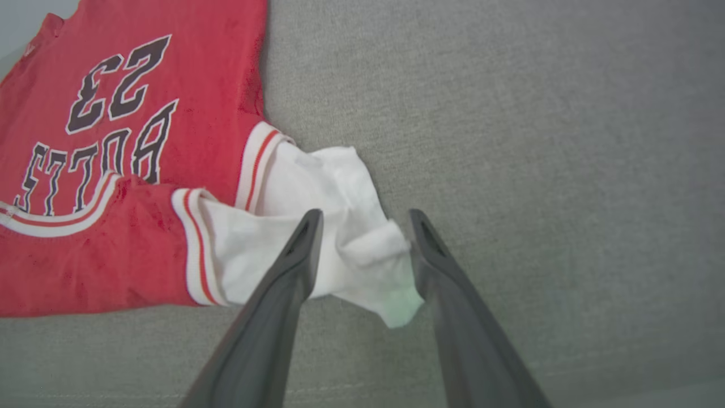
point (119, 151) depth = 19.0 centimeters
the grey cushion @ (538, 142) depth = 13.7 centimeters
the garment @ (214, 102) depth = 18.5 centimeters
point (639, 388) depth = 10.5 centimeters
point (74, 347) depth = 16.2 centimeters
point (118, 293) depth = 15.1 centimeters
